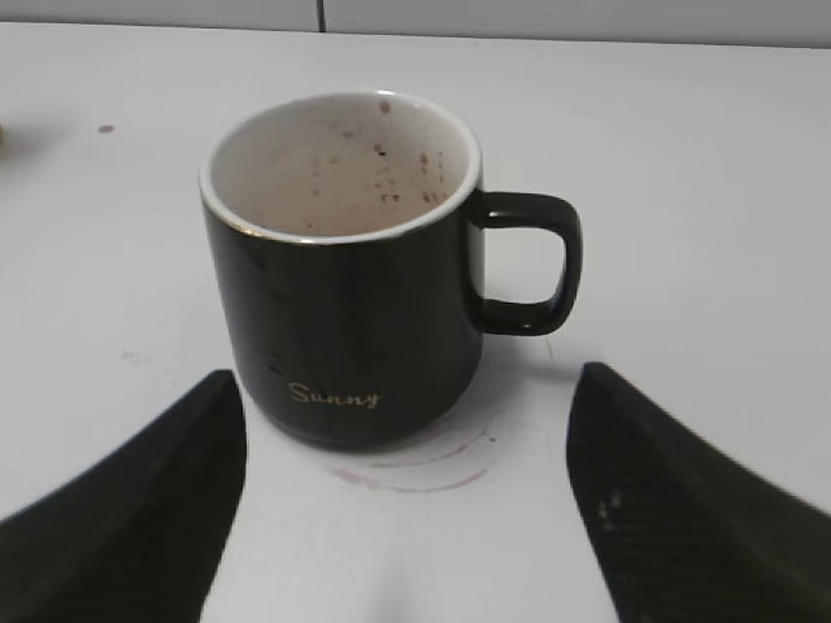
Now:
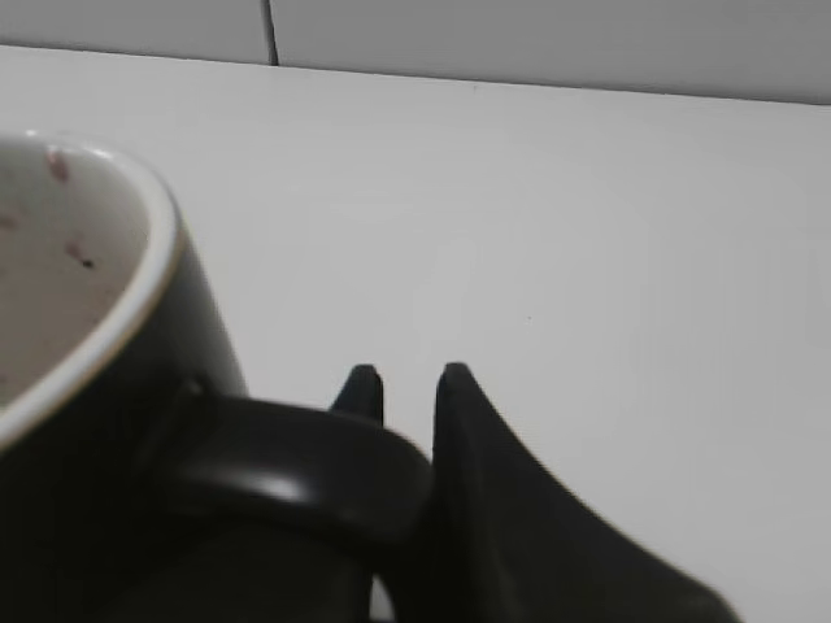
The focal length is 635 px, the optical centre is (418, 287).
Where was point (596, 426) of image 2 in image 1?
[606, 244]
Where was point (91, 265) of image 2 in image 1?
[384, 154]
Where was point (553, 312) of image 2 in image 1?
[571, 189]
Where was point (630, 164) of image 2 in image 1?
[602, 97]
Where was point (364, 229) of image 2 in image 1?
hidden
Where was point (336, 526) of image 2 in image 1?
on the gripper
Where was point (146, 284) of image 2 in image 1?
[472, 146]
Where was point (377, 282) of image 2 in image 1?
hidden
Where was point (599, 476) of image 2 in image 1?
[612, 266]
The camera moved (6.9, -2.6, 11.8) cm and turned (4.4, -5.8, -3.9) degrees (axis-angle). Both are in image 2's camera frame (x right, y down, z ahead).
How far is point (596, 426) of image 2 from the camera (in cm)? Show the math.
Match in image 1: (606, 244)
Lens distortion: small
Corrected for the turn = (606, 244) rotated by (-4.4, 5.8, 3.9) degrees = (679, 308)
Shift in y = 308 - 426 = -118 px
Pixels from centre = 308 - 287 = 21 px
Depth = (focal length * move down - pixels from centre * move ahead) / shift = (635 * (-2.6) - 21 * 11.8) / (-118) = (-1651 - 247.8) / (-118) = -1898.8 / (-118) = 16.1 cm
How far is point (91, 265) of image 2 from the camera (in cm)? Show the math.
Match in image 1: (384, 154)
Lens distortion: small
Corrected for the turn = (384, 154) rotated by (-4.4, 5.8, 3.9) degrees = (456, 204)
Shift in x = 456 - 91 = 365 px
Pixels from centre = 456 - 418 = 38 px
Depth = (focal length * move right - pixels from centre * move ahead) / shift = (635 * 6.9 - 38 * 11.8) / 365 = (4381.5 - 448.4) / 365 = 3933.1 / 365 = 10.8 cm
